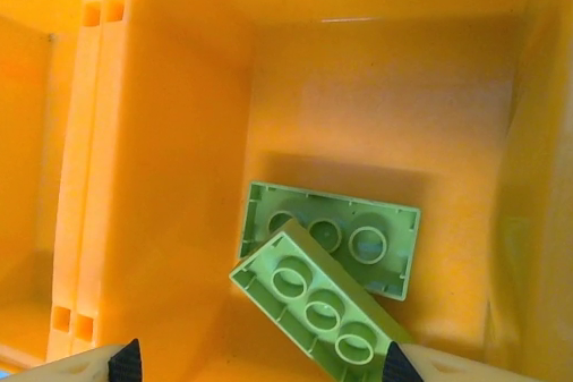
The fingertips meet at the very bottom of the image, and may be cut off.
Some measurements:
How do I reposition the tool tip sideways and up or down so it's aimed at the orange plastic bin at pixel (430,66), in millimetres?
61 mm right, 46 mm up.
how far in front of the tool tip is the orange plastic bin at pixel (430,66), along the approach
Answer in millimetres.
94 mm.
